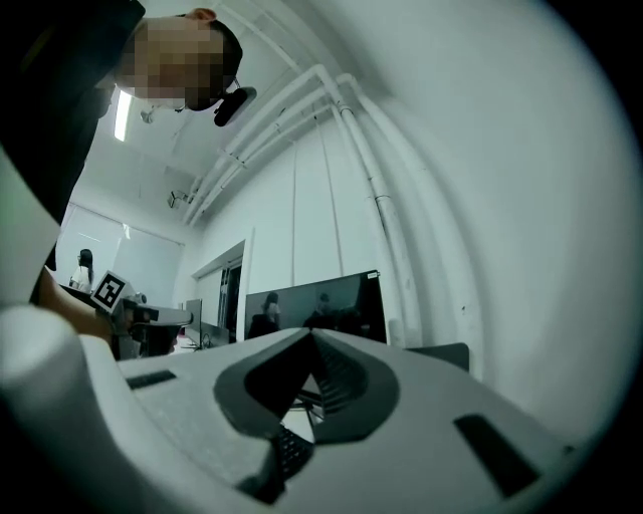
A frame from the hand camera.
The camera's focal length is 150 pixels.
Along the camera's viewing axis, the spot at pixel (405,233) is 0.546 meters out.
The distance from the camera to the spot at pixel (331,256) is 0.734 meters.
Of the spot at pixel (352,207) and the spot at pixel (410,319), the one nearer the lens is the spot at pixel (410,319).
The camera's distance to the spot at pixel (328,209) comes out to 0.830 meters.
